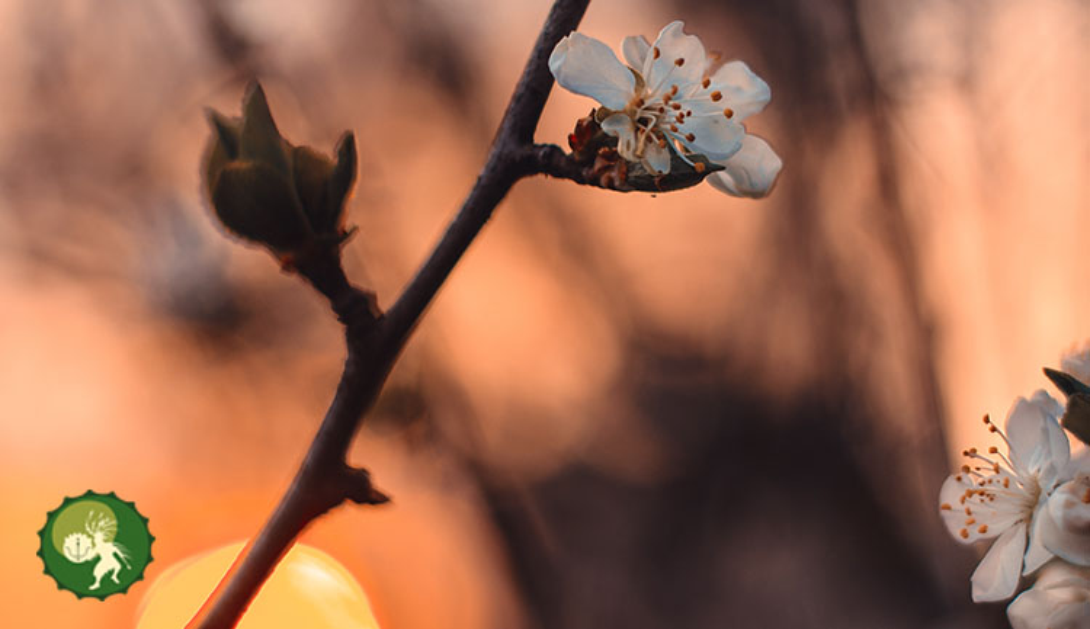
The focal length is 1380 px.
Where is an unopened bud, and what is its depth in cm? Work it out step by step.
Pixel: (275, 182)
Endpoints: (208, 118), (343, 238)
Size in pixels = sqrt((343 - 208)^2 + (238 - 118)^2) = 181 px
Physical size ≈ 1.6 cm
Depth = focal length * physical size / size in pixels = 1380 * 1.6 / 181 = 12.2 cm
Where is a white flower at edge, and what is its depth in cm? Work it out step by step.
Pixel: (675, 103)
Endpoints: (558, 42), (782, 164)
Size in pixels = sqrt((782 - 558)^2 + (164 - 42)^2) = 255 px
Physical size ≈ 2.6 cm
Depth = focal length * physical size / size in pixels = 1380 * 2.6 / 255 = 14.1 cm
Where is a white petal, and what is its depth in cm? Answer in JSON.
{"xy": [592, 70], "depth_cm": 13.3}
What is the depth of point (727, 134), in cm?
13.7
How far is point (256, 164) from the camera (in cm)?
11.7
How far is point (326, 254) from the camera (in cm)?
12.5
